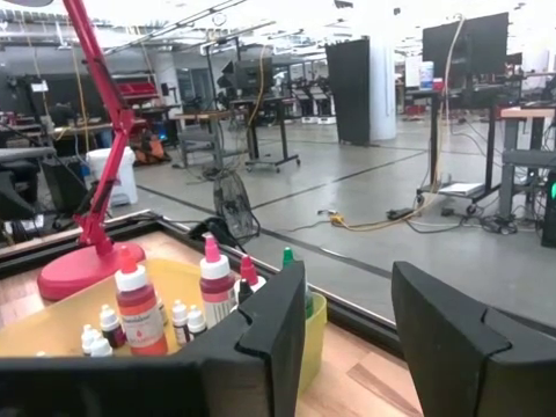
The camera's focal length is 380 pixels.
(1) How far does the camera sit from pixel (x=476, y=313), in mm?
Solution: ~69 mm
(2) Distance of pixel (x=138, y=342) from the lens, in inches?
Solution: ~15.0 in
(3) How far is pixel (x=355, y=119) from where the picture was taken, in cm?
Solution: ~526.3 cm
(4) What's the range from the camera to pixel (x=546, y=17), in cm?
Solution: ~343.4 cm
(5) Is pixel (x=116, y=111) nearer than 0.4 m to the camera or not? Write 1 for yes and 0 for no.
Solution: 0
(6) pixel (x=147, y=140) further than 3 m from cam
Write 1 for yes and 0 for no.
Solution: 1
